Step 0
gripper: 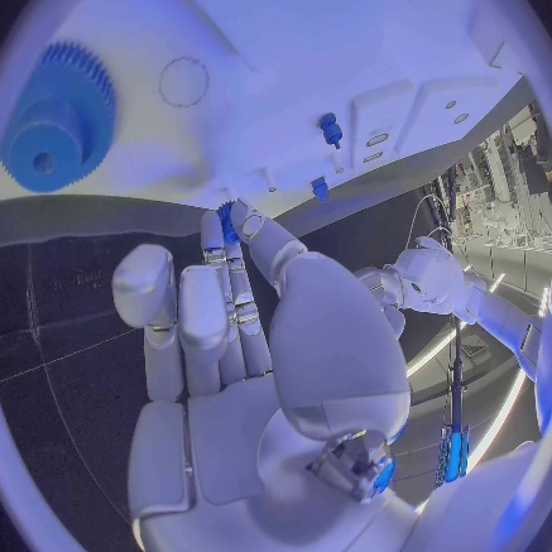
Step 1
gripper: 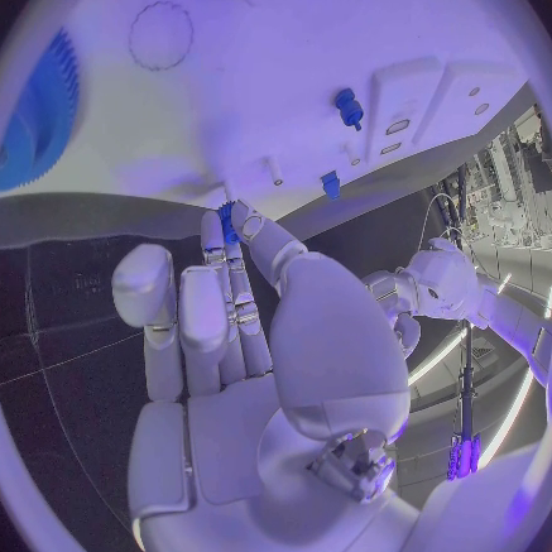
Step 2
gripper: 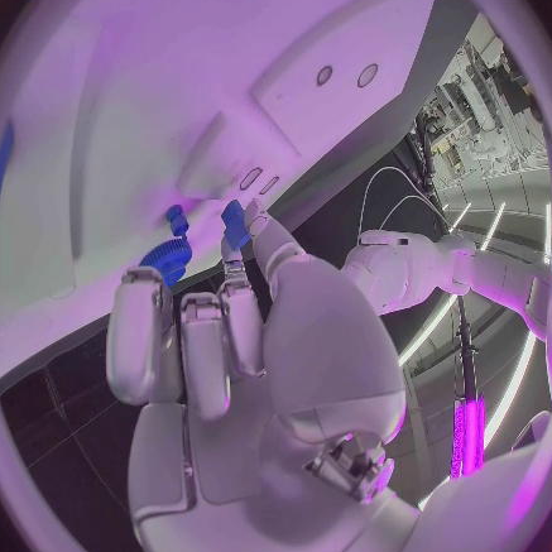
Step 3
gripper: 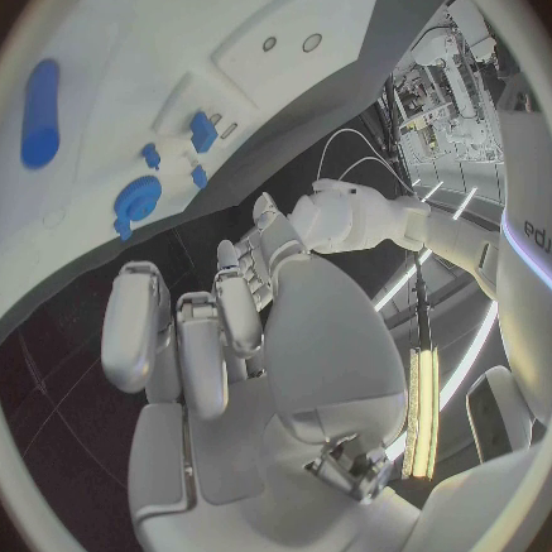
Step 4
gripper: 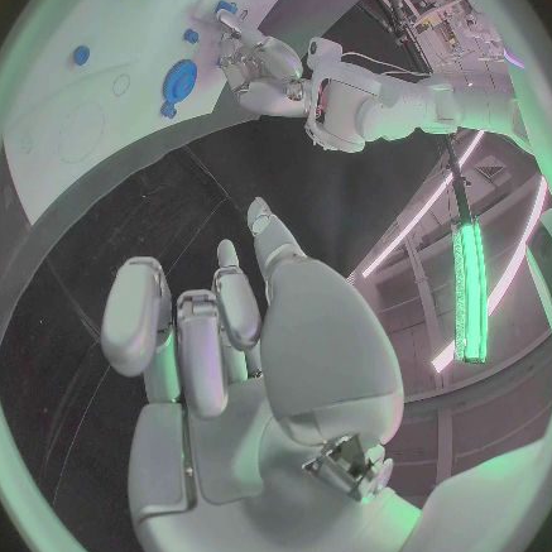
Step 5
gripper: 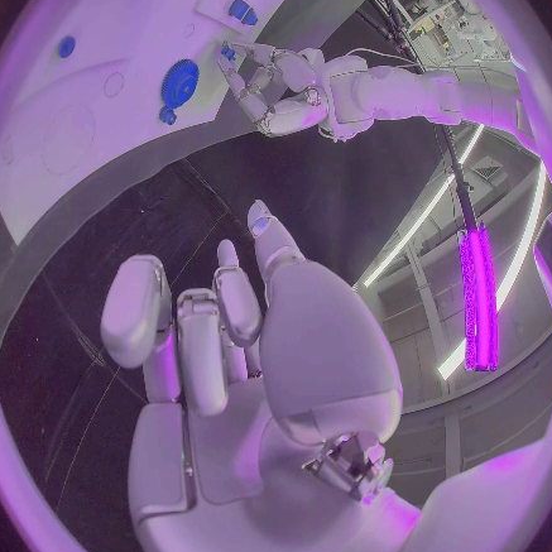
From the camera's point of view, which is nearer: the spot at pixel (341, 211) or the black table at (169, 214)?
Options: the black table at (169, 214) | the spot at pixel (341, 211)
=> the black table at (169, 214)
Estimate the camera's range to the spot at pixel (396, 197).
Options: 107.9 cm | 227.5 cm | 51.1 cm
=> 107.9 cm
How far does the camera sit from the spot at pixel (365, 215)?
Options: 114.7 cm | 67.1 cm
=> 114.7 cm
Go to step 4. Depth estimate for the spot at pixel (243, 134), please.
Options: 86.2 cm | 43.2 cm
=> 86.2 cm
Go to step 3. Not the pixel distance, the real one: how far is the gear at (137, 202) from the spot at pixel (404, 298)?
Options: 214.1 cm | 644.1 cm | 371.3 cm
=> 371.3 cm
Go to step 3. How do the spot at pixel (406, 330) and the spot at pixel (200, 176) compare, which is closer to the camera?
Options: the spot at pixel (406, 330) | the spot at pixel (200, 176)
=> the spot at pixel (200, 176)
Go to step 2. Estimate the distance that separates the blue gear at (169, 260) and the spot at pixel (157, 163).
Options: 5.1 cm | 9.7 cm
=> 9.7 cm
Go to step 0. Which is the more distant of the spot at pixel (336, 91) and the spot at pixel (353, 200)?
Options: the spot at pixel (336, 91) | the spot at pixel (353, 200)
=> the spot at pixel (353, 200)
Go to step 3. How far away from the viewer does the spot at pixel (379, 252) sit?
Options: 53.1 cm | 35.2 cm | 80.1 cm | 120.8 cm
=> 120.8 cm
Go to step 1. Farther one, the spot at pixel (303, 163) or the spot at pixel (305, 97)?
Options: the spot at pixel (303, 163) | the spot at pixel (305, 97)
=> the spot at pixel (303, 163)
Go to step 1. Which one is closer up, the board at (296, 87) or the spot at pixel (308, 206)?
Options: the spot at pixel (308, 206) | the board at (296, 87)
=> the board at (296, 87)
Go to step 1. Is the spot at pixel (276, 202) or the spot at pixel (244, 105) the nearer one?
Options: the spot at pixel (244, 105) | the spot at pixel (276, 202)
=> the spot at pixel (244, 105)
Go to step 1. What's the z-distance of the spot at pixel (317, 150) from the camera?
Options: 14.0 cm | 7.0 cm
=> 14.0 cm
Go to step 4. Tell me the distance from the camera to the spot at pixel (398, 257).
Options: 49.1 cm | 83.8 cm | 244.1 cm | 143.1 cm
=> 244.1 cm
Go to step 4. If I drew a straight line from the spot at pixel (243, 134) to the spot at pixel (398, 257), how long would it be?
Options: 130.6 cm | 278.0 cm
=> 278.0 cm
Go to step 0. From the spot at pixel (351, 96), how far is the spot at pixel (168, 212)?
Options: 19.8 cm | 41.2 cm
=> 19.8 cm
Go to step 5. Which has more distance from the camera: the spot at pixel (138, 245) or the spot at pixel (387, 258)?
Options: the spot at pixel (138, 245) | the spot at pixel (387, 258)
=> the spot at pixel (387, 258)
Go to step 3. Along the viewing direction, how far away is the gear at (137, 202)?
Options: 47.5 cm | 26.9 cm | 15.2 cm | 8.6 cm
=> 15.2 cm
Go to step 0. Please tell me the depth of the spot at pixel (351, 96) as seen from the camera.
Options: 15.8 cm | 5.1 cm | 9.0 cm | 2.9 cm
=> 9.0 cm
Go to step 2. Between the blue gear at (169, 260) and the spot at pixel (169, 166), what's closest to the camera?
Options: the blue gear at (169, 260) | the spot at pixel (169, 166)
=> the spot at pixel (169, 166)
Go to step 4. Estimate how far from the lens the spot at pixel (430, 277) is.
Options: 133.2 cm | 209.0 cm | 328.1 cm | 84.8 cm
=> 209.0 cm
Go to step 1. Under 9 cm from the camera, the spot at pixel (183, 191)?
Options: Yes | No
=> No
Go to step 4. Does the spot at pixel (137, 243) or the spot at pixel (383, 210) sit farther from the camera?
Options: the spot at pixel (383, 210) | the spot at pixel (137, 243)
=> the spot at pixel (383, 210)
